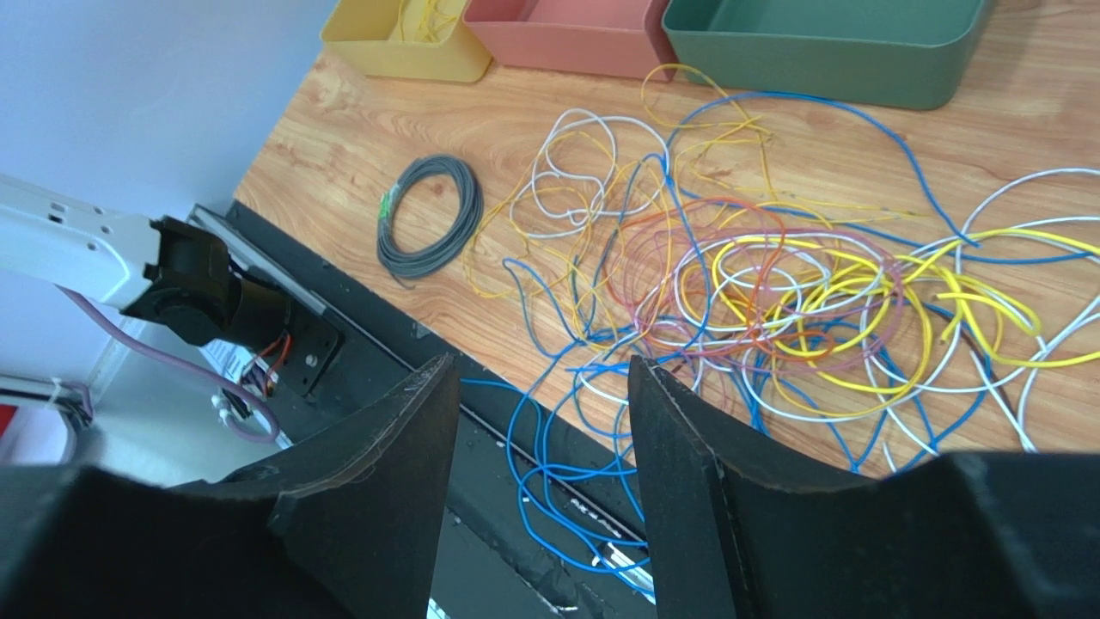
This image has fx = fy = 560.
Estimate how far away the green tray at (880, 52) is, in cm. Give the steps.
Actual size ≈ 17.2 cm
Edges: (677, 54), (971, 54)
Apparent size = 971 - 677 = 294 px
Depth = focal length · actual size / apparent size = 560 · 17.2 / 294 = 32.8 cm
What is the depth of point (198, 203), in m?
0.754
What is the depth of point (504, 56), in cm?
51.8
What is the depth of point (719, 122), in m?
0.403
